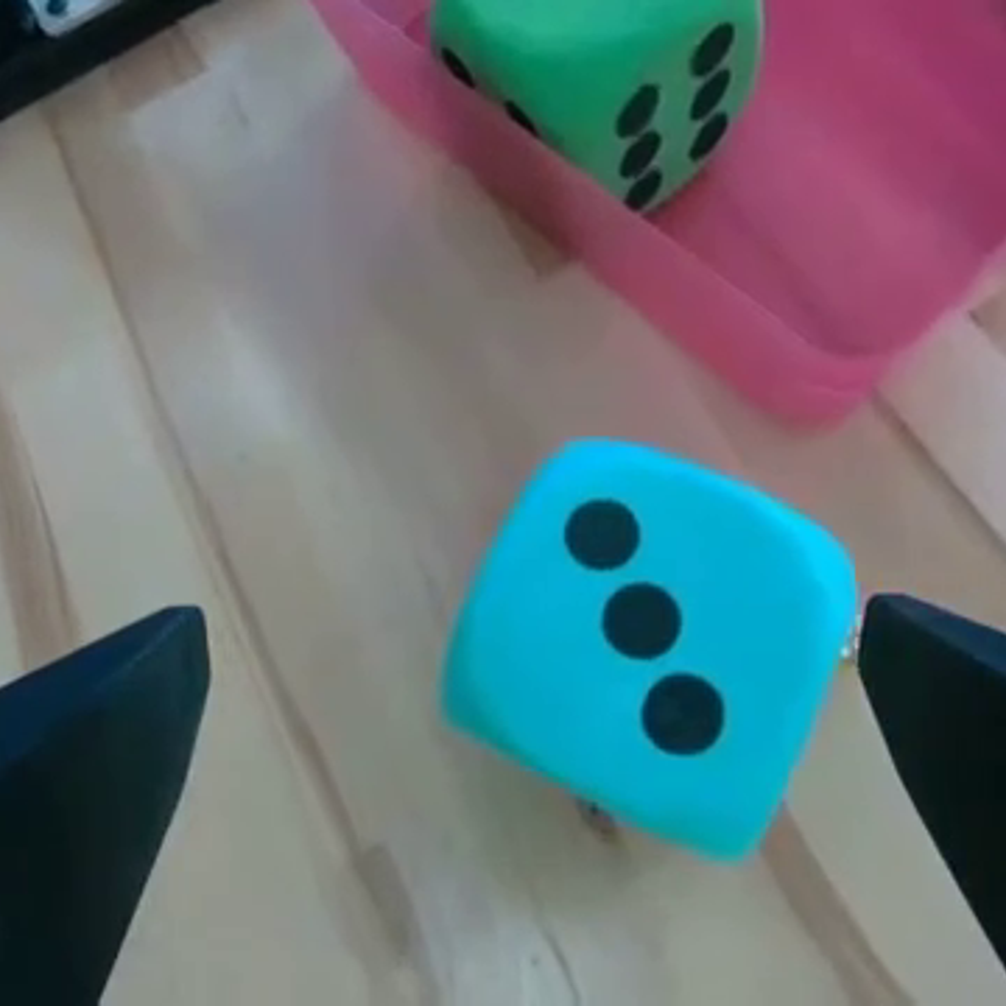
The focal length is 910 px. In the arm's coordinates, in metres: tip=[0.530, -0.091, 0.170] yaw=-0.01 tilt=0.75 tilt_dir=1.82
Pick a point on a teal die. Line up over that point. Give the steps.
Teal die: at (663, 602)
Spot straight below the gripper: (621, 734)
Offset right in the picture ≈ 0.011 m
Offset up in the picture ≈ 0.029 m
Picture right, in the arm's axes = (cos(yaw), sin(yaw)) = (cos(-0.01), sin(-0.01)) = (1.000, -0.010)
Picture up, in the arm's axes = (-sin(yaw), cos(yaw)) = (0.010, 1.000)
Move = offset right × picture right + offset up × picture up = 0.011 × (1.000, -0.010) + 0.029 × (0.010, 1.000) = (0.011, 0.029) m
New position = tip + move = (0.530, -0.091) + (0.011, 0.029) = (0.541, -0.062) m
Length of the move = √(0.011² + 0.029²) = 0.031 m
Lined up before moving (within 0.02 m)? 0.031 ≥ 0.02, so no
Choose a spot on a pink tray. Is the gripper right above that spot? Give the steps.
Pink tray: at (937, 107)
Spot straight below the gripper: (621, 734)
Offset right in the picture ≈ 0.116 m
Offset up in the picture ≈ 0.217 m
Picture right, in the arm's axes = (cos(yaw), sin(yaw)) = (cos(-0.01), sin(-0.01)) = (1.000, -0.010)
Picture up, in the arm's axes = (-sin(yaw), cos(yaw)) = (0.010, 1.000)
Move = offset right × picture right + offset up × picture up = 0.116 × (1.000, -0.010) + 0.217 × (0.010, 1.000) = (0.118, 0.216) m
New position = tip + move = (0.530, -0.091) + (0.118, 0.216) = (0.648, 0.125) m
Length of the move = √(0.118² + 0.216²) = 0.246 m
Lined up (within 0.02 m)? 0.246 ≥ 0.02, so no
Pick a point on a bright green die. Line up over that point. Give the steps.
Bright green die: at (621, 79)
Spot straight below the gripper: (621, 734)
Offset right in the picture ≈ 0.011 m
Offset up in the picture ≈ 0.179 m
Picture right, in the arm's axes = (cos(yaw), sin(yaw)) = (cos(-0.01), sin(-0.01)) = (1.000, -0.010)
Picture up, in the arm's axes = (-sin(yaw), cos(yaw)) = (0.010, 1.000)
Move = offset right × picture right + offset up × picture up = 0.011 × (1.000, -0.010) + 0.179 × (0.010, 1.000) = (0.013, 0.179) m
New position = tip + move = (0.530, -0.091) + (0.013, 0.179) = (0.543, 0.088) m
Length of the move = √(0.013² + 0.179²) = 0.179 m
Lined up before moving (within 0.02 m)? 0.179 ≥ 0.02, so no
